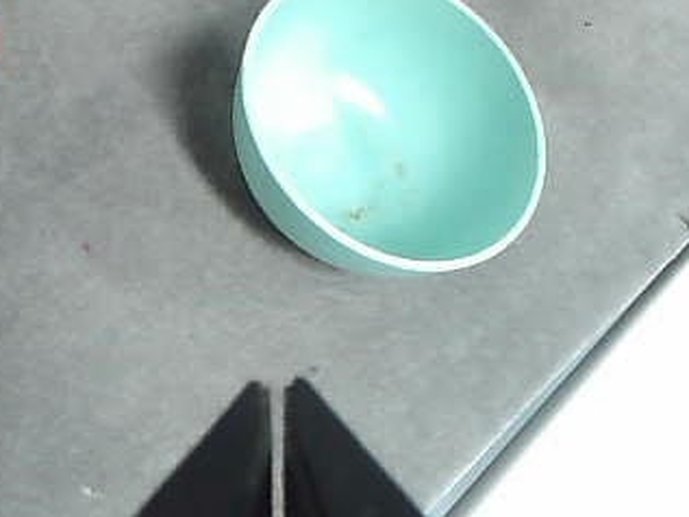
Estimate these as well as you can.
Which one's nearer, the spot at (374, 161) or the spot at (127, 355)? Answer: Measured from the camera, the closer of the spot at (374, 161) and the spot at (127, 355) is the spot at (127, 355).
Give the depth of the bowl at (392, 116) relative to the camera. A rough figure will do. Answer: In camera coordinates, the bowl at (392, 116) has a depth of 40 cm.
Give the 3D distance separating the bowl at (392, 116) and the spot at (127, 355). A rough figure will do. Answer: The direct distance between the bowl at (392, 116) and the spot at (127, 355) works out to 15 cm.
The spot at (516, 350) and the spot at (153, 59): distance? A rough figure will do. Answer: The straight-line distance between the spot at (516, 350) and the spot at (153, 59) is 18 cm.
How far from the camera would you say the spot at (516, 350) is? A rough figure will do. Answer: Looking through the camera, the spot at (516, 350) is about 40 cm away.
Please tell me whether the spot at (153, 59) or the spot at (16, 368) is farther from the camera. Answer: As for the spot at (153, 59) and the spot at (16, 368), the farther away is the spot at (153, 59).
